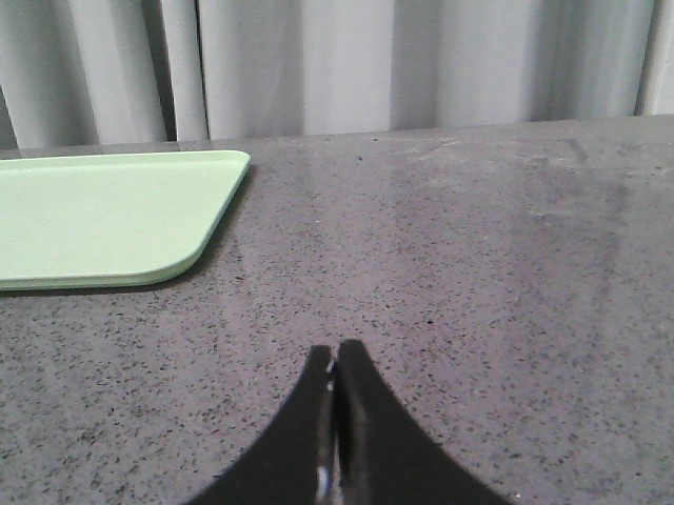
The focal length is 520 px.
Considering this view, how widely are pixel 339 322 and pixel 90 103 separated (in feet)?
1.790

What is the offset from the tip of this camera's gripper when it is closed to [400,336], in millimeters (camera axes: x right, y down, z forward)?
(31, 17, 148)

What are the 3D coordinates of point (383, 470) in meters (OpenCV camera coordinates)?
(0.006, 0.030, 0.067)

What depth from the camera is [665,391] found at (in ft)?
0.721

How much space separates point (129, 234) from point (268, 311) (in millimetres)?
162

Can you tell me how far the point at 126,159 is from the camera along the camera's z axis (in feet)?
1.824

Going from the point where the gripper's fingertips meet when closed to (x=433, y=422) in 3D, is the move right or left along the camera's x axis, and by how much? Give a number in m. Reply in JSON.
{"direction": "right", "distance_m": 0.038}

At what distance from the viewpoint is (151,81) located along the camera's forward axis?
25.50 inches

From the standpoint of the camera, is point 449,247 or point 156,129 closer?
point 449,247

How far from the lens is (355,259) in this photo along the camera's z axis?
0.343 meters

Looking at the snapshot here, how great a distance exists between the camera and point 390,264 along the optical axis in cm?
33.3

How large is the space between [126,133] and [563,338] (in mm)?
586

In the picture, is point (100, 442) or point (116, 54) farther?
point (116, 54)

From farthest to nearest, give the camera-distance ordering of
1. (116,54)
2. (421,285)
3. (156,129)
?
(156,129), (116,54), (421,285)

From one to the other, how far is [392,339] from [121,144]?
53.5 centimetres

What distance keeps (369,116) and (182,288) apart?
407 mm

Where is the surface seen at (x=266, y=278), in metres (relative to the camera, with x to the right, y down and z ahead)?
(-0.042, 0.024, 0.326)

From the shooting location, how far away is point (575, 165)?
0.485 meters

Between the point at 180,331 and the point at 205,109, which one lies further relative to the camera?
the point at 205,109

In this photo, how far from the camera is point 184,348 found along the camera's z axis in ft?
0.871

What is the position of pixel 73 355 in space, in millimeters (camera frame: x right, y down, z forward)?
(-132, 58, 266)

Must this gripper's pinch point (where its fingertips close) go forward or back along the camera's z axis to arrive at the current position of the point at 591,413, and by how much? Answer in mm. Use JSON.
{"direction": "forward", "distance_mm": 95}

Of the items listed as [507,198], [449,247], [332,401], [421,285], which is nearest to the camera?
[332,401]

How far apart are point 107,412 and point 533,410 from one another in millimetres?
181

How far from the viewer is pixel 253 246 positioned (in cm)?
36.8

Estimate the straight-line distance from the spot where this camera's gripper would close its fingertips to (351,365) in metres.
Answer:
0.019

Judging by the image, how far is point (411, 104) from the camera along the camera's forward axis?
0.654 metres
